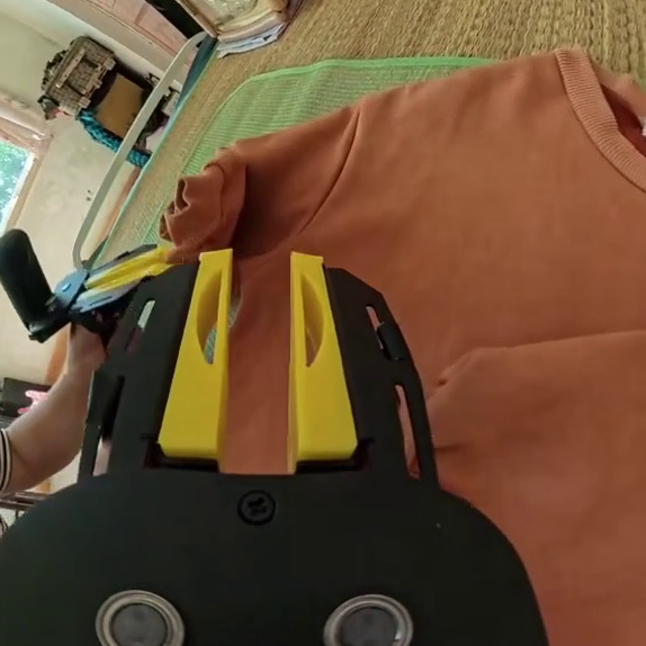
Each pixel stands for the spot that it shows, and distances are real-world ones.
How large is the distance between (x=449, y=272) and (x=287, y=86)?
1.355ft

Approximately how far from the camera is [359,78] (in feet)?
1.05

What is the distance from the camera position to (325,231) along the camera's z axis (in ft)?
0.97

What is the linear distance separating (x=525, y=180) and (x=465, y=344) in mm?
125

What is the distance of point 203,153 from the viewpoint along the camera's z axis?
0.54 metres

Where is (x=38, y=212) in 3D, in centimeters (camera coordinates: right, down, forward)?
(-260.8, -93.5, 200.0)

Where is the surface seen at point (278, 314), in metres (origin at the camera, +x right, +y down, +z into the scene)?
(-0.044, -0.008, 0.314)

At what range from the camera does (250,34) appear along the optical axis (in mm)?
536

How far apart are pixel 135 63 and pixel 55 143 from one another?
4.091 feet

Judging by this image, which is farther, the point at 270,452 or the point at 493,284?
the point at 270,452

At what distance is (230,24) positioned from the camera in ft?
1.80

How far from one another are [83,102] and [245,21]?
1.68m

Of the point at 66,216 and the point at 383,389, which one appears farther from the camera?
the point at 66,216

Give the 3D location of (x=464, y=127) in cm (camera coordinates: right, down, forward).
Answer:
(12.7, -15.6, 22.3)

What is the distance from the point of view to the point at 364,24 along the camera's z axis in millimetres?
325

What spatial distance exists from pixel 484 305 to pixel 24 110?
10.635ft

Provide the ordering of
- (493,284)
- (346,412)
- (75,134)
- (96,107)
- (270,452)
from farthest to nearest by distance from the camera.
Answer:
(75,134)
(96,107)
(270,452)
(493,284)
(346,412)

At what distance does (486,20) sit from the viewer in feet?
0.72

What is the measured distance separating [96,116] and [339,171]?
229.3 centimetres

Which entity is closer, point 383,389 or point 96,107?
point 383,389

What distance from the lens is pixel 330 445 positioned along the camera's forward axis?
0.222ft

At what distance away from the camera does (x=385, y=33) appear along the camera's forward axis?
0.30m

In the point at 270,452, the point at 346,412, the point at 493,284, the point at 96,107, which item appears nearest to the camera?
the point at 346,412
